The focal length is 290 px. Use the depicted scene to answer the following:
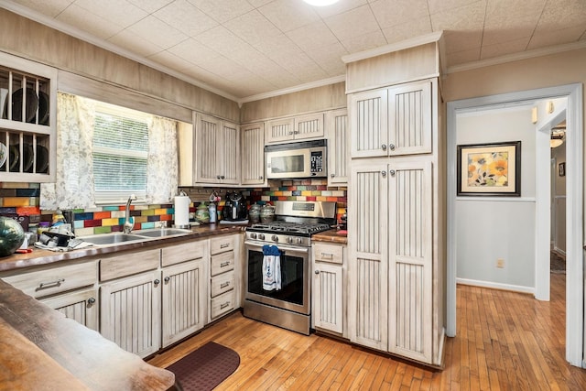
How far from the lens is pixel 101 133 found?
2.46m

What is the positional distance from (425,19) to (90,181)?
2.76 m

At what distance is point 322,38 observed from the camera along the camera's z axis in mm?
2135

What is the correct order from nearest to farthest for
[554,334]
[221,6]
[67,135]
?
[221,6] < [67,135] < [554,334]

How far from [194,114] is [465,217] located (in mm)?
3753

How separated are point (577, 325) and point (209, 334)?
2941 millimetres

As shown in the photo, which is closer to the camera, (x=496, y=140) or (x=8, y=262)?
(x=8, y=262)

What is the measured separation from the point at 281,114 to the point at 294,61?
29.8 inches

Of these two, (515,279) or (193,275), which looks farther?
(515,279)

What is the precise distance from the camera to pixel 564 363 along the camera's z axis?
2.18m

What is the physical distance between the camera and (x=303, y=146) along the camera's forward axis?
304cm

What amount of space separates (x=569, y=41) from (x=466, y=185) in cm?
217

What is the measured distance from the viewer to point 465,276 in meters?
4.01

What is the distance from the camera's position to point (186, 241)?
2.46m

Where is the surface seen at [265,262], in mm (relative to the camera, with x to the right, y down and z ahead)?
(-268, 642, 2764)

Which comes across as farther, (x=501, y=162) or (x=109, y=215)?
(x=501, y=162)

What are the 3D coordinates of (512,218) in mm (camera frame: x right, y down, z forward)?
(2851, 298, 3742)

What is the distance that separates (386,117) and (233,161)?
1832 millimetres

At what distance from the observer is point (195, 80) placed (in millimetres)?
2902

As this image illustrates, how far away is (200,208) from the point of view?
10.7 feet

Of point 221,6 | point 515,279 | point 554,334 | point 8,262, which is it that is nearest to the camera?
point 8,262

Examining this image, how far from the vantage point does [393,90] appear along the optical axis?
2.24 m

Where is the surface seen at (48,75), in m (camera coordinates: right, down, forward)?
(-1.60, -0.78, 1.88)
